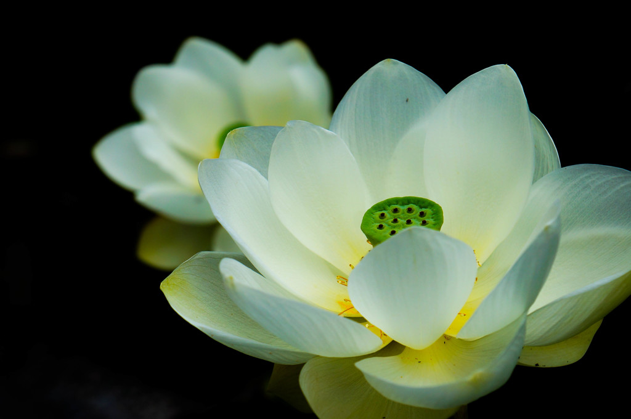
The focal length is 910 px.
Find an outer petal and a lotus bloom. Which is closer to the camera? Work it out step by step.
Outer petal: at (480, 158), depth ≈ 36.4 cm
Lotus bloom: at (201, 130), depth ≈ 62.9 cm
Comparison: 36.4 < 62.9
Closer to the camera: outer petal
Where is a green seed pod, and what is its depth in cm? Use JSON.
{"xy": [399, 217], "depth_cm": 36.7}
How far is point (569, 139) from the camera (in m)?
0.501
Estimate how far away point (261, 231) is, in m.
0.366
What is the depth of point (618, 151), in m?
0.468
